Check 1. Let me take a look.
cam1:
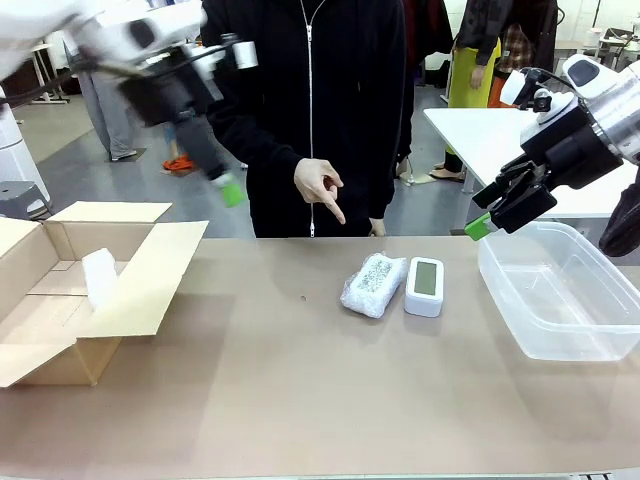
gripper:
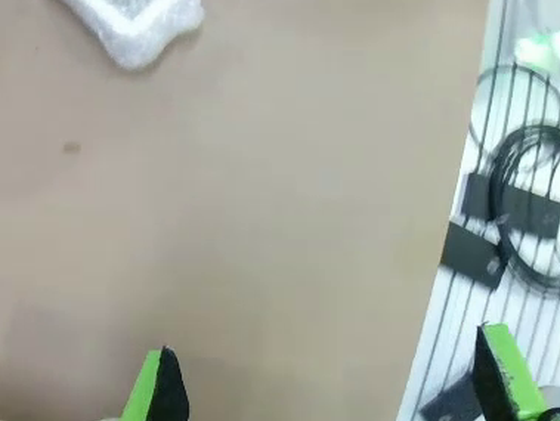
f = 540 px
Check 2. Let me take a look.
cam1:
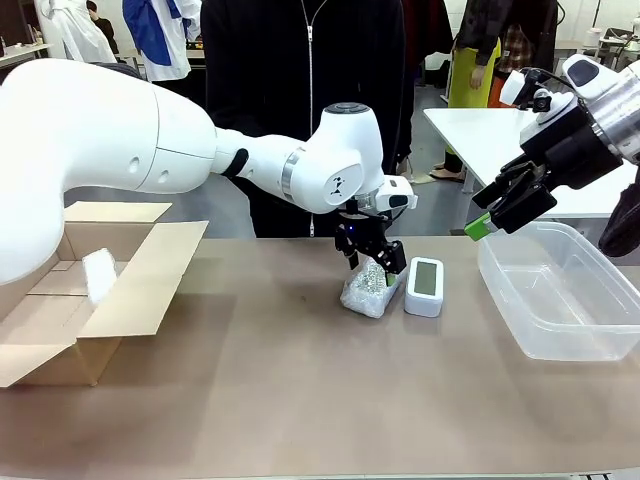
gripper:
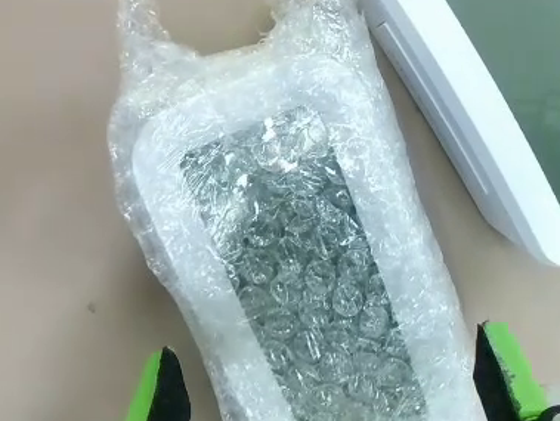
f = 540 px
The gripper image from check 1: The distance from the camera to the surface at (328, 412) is 0.481 m.
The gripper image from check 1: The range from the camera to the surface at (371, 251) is 0.492 m.
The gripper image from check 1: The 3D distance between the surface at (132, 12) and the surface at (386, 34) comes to 0.245 m.
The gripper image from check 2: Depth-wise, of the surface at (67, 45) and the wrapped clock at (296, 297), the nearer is the wrapped clock at (296, 297).
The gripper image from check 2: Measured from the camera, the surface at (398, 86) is 0.191 m away.
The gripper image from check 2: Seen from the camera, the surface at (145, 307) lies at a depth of 0.207 m.
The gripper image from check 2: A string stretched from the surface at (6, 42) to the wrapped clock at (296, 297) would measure 0.148 m.
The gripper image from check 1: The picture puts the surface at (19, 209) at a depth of 0.442 m.
